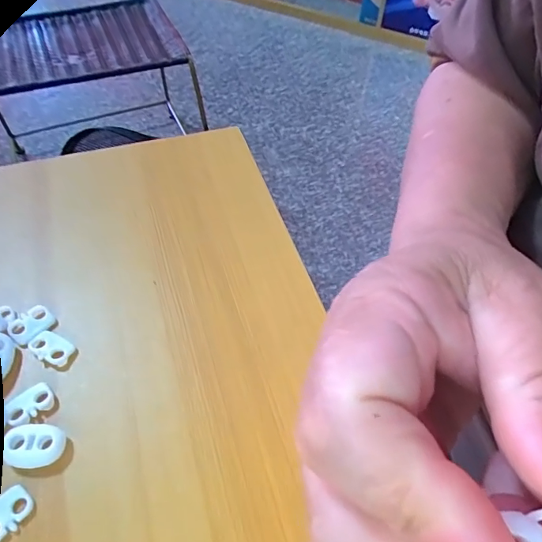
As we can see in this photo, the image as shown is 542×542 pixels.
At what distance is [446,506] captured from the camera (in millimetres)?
73

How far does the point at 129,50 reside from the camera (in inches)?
31.82

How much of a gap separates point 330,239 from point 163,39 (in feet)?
1.615

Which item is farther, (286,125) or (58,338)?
(286,125)

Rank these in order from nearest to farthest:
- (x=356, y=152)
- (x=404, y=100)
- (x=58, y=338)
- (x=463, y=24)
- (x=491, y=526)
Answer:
1. (x=491, y=526)
2. (x=58, y=338)
3. (x=463, y=24)
4. (x=356, y=152)
5. (x=404, y=100)

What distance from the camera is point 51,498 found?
0.164 metres

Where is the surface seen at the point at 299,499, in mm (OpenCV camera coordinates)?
(10, 85, 171)

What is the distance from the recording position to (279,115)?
1.246 meters

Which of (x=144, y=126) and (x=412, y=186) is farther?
(x=144, y=126)

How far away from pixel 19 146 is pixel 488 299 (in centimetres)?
128.5

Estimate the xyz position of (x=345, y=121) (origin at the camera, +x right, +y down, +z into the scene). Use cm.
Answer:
(19.9, -39.9, 123.2)

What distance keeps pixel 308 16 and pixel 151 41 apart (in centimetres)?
104.6

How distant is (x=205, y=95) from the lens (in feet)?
4.339

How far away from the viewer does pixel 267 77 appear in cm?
138.6

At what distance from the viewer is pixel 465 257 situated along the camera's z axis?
123 mm

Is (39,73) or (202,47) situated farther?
(202,47)

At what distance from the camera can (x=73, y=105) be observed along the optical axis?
1.313m

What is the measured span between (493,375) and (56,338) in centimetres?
17.3

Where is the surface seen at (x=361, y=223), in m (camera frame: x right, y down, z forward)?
(0.194, -0.101, 0.992)

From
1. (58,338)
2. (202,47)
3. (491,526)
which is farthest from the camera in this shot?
(202,47)

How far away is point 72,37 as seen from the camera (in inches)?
33.06

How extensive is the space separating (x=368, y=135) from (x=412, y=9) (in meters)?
0.534

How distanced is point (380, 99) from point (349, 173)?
13.15 inches
